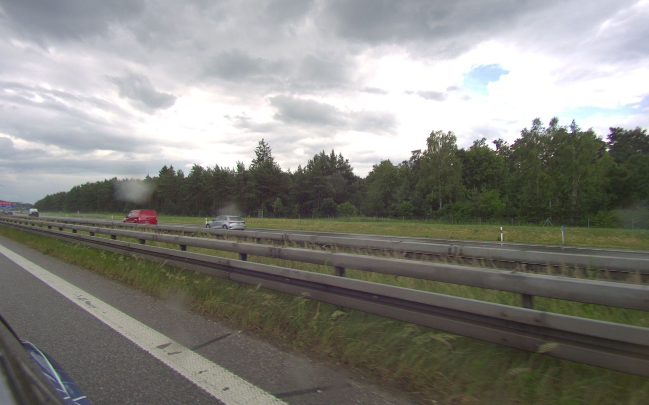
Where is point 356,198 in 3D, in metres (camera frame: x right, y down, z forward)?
(7.52, -0.62, 68.98)

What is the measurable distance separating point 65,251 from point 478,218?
4565cm

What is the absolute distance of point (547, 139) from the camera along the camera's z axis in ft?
139

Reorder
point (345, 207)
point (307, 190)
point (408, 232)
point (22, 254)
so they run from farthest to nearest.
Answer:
point (307, 190) → point (345, 207) → point (408, 232) → point (22, 254)

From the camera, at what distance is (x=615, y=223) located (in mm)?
35783

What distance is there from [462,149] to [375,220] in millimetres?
21113

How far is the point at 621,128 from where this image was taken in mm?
67811

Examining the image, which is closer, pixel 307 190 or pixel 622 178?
pixel 622 178

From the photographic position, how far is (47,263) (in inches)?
369

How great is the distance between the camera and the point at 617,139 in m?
67.1

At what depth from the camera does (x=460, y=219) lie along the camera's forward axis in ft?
150

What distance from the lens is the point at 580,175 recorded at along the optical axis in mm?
38229

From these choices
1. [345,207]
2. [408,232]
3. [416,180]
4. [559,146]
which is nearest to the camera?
[408,232]

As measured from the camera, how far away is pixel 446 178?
2063 inches

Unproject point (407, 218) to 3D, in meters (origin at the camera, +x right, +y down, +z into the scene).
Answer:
(13.82, 2.54, 52.85)

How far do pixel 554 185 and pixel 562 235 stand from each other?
18.5m

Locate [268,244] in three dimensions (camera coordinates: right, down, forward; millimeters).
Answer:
(-1297, 1064, 8517)

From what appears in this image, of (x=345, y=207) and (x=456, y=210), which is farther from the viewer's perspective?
(x=345, y=207)

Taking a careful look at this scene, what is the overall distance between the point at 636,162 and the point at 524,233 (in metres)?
41.0

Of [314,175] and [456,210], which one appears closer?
[456,210]

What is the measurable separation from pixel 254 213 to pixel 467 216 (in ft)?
157

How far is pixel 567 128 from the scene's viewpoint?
43355 millimetres

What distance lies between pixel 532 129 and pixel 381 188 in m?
29.2
